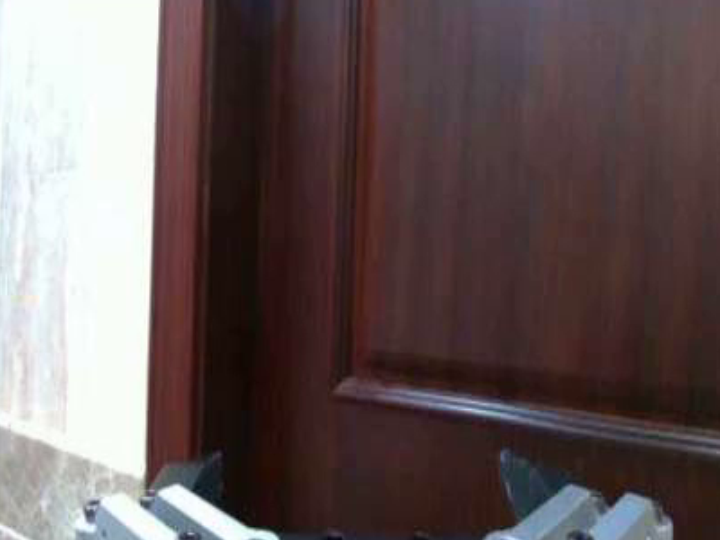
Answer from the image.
Query: Depth estimate for the spot at (542, 67), please. I need it in m. A rough figure will do. Return JSON.
Result: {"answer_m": 0.61}
Query: Depth estimate for the spot at (452, 528), please. I need it in m. A rough figure will do. Return JSON.
Result: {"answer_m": 0.64}
Query: Depth estimate for the spot at (618, 427), please. I need it in m. A rough figure will do. Return JSON.
Result: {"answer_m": 0.57}
Query: Depth estimate for the spot at (150, 186), please. I need it in m. A rough figure will do. Return JSON.
Result: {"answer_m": 0.76}
Query: Depth estimate for the spot at (663, 402), please. I need it in m. A rough figure will do. Return JSON.
Result: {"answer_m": 0.55}
